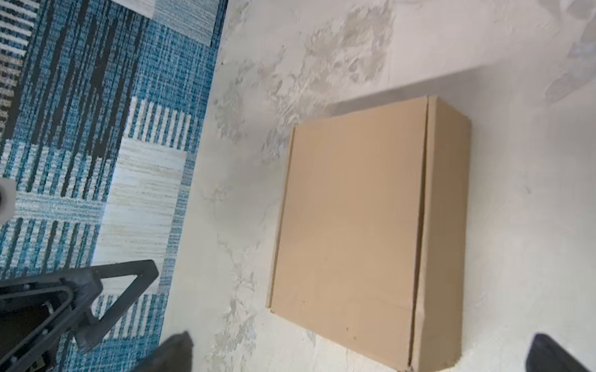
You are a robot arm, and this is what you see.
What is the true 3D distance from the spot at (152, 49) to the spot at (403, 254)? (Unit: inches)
25.4
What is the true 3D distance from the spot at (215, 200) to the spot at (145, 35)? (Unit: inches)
13.5
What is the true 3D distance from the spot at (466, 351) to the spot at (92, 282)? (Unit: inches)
9.0
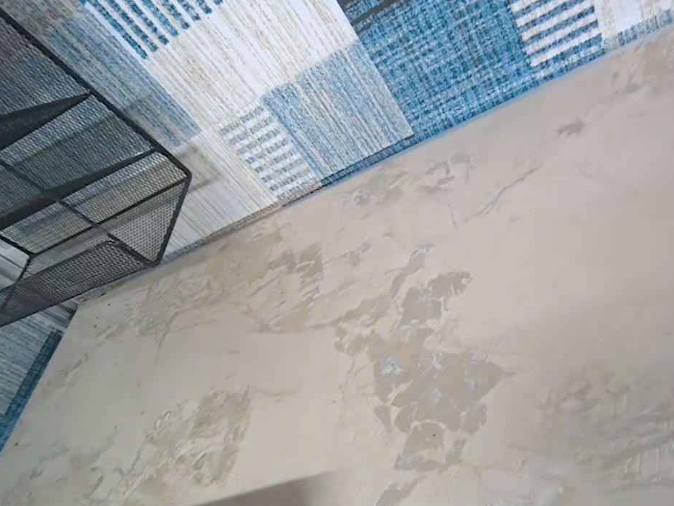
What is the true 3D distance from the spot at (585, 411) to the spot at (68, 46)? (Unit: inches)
22.7
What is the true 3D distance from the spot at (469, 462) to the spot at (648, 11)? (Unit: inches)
16.2
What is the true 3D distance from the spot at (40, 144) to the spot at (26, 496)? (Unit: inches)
14.3
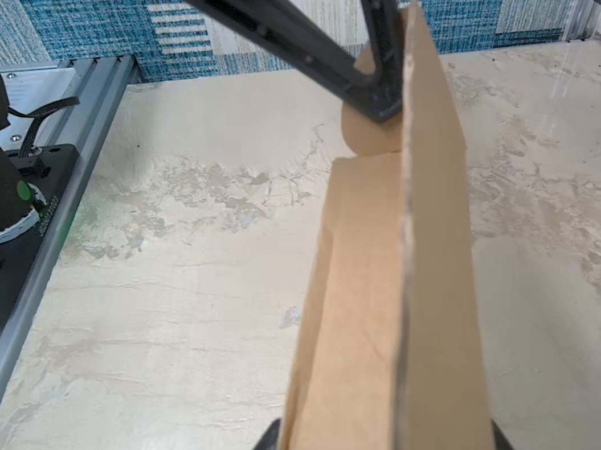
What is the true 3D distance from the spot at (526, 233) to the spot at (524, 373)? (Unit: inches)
4.8
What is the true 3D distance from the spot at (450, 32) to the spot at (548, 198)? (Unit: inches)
15.7
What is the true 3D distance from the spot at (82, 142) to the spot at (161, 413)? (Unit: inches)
12.7
